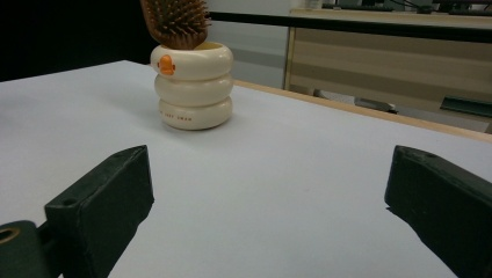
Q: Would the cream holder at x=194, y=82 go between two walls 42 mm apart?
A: No
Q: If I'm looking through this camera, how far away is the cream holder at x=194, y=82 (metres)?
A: 0.299
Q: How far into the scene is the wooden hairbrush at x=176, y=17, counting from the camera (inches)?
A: 12.1
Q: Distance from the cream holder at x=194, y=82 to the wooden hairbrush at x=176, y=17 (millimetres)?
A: 86
